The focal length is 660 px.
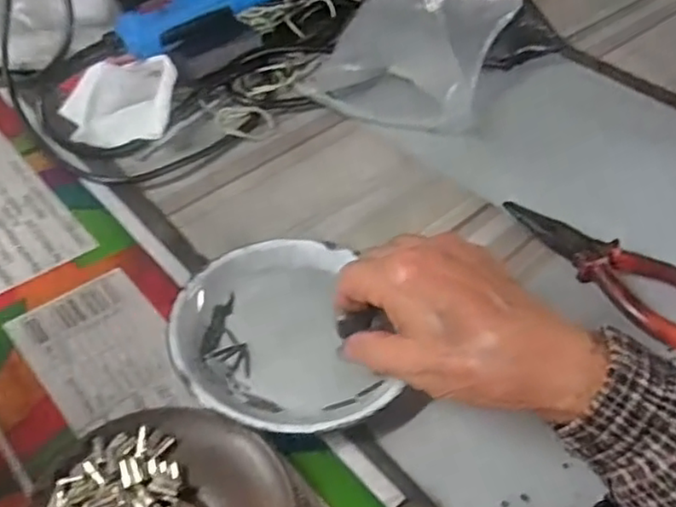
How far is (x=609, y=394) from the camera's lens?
253mm

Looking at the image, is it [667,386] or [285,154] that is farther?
[285,154]

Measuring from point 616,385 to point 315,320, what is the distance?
0.578 feet

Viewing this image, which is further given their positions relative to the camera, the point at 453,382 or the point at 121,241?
the point at 121,241

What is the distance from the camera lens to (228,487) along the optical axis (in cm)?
29.2

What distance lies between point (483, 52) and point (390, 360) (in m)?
0.343

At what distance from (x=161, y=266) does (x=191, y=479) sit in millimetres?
146

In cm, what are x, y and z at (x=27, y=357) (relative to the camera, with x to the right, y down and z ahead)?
(-16.7, 5.6, 35.0)

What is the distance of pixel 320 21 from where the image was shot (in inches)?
24.49

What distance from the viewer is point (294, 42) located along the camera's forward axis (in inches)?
23.93

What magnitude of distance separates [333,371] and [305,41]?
1.182 feet

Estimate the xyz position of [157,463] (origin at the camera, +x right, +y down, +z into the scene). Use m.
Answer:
(-0.083, 0.097, 0.297)

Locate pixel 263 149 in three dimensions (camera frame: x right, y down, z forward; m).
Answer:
(-0.055, -0.076, 0.494)

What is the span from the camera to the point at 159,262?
1.320 ft

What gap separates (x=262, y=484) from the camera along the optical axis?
0.289 meters

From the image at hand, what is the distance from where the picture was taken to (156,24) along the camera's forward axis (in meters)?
0.509

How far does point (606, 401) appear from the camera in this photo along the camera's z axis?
25.3 centimetres

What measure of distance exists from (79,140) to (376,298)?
0.304 metres

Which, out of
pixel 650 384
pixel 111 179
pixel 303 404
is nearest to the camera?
pixel 650 384

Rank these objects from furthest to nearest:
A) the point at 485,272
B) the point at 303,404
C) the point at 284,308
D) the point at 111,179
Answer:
the point at 111,179, the point at 284,308, the point at 303,404, the point at 485,272

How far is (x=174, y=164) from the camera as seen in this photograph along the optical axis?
48.1cm

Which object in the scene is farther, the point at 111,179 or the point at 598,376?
the point at 111,179

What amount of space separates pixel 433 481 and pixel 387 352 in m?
0.069
